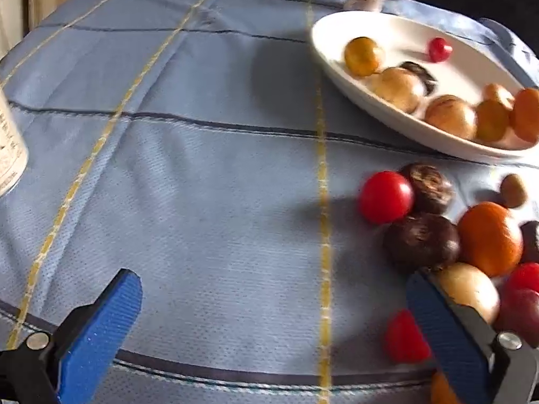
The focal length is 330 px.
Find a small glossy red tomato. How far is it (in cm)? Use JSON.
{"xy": [386, 197], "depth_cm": 17.0}
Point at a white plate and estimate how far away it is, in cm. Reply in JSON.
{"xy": [404, 39], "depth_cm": 36.1}
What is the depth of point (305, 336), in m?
0.142
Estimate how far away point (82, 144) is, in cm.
20.8
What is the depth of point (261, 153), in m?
0.218
